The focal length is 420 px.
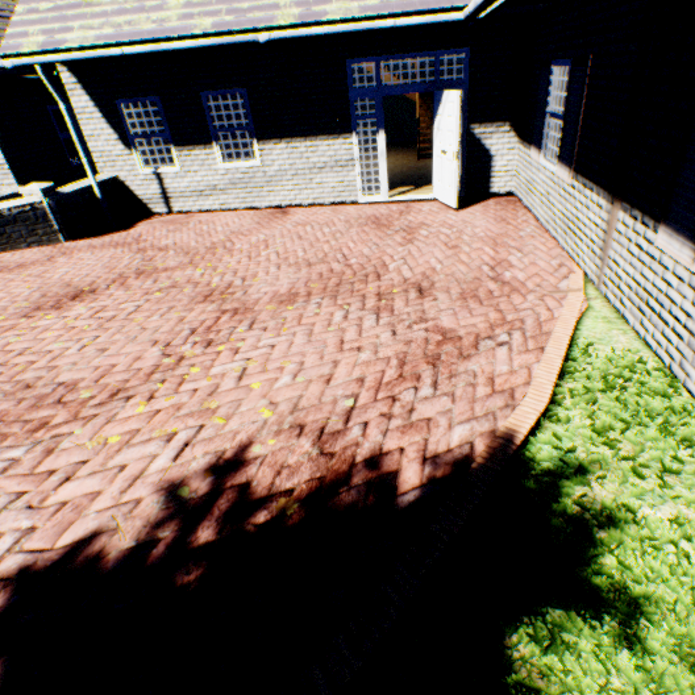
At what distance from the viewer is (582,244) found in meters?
5.72

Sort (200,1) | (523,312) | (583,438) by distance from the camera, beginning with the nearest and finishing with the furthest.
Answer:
(583,438), (523,312), (200,1)

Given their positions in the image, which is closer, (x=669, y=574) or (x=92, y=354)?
(x=669, y=574)

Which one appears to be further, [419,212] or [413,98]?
[413,98]

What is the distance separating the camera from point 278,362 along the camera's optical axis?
14.6 feet

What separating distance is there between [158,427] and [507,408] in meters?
2.98

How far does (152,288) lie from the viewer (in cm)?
646

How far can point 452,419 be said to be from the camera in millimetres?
3497

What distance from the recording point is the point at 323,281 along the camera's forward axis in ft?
20.8

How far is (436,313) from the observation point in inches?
202

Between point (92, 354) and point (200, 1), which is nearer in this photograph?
point (92, 354)

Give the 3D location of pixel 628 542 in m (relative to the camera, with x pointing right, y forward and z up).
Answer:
(1.70, 2.48, -1.18)

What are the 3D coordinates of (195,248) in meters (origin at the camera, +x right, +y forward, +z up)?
(-2.91, 8.26, 1.93)

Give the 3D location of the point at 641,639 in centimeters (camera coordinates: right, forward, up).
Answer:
(143, 200, -141)

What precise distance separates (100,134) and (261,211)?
402cm

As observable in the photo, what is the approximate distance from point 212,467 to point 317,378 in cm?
129

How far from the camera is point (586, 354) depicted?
4.28 meters

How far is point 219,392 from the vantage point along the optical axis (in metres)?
4.07

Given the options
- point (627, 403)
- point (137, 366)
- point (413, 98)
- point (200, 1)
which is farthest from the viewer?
point (413, 98)

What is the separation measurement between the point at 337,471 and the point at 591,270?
4.52 meters

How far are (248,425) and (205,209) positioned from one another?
8720 mm

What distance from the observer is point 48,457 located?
351 centimetres

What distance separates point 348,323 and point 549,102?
18.0 ft
